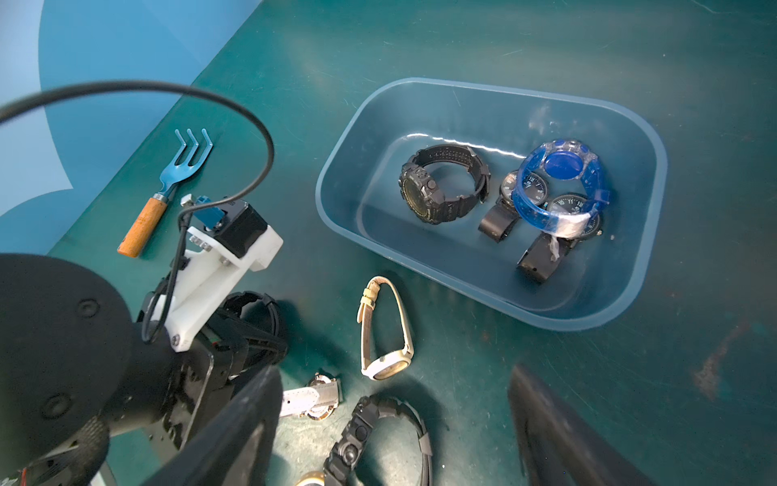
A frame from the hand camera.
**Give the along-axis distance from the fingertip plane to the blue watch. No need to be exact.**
Approximately 170 millimeters

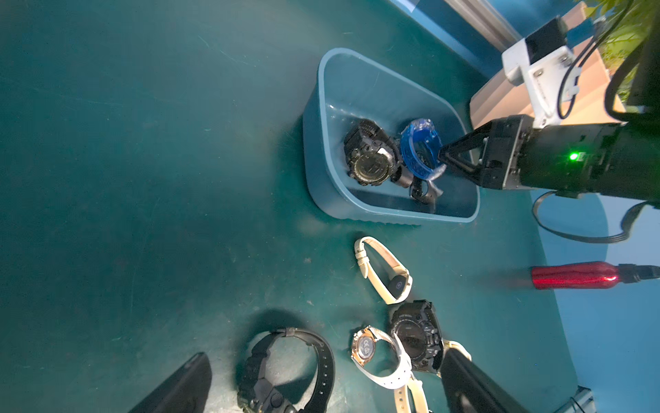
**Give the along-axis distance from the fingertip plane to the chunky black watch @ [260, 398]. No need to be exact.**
Approximately 24 millimeters

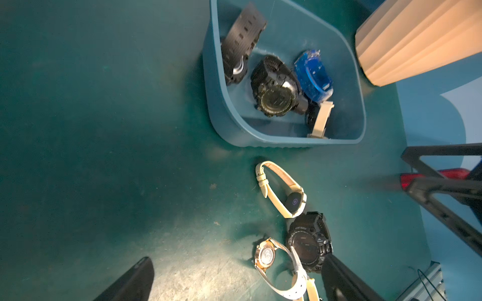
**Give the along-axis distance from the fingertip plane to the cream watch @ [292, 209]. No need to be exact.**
Approximately 105 millimeters

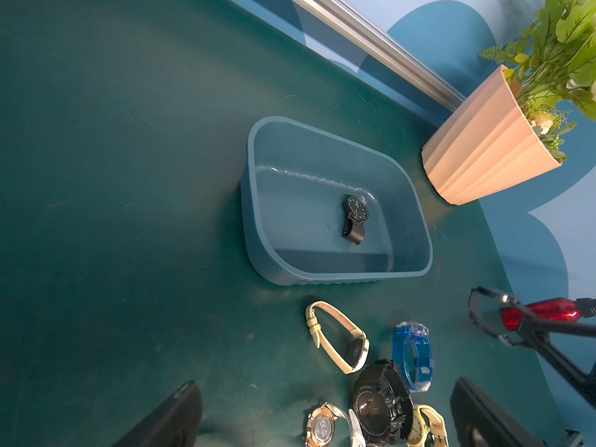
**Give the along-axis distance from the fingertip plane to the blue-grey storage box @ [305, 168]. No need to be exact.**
Approximately 259 millimeters

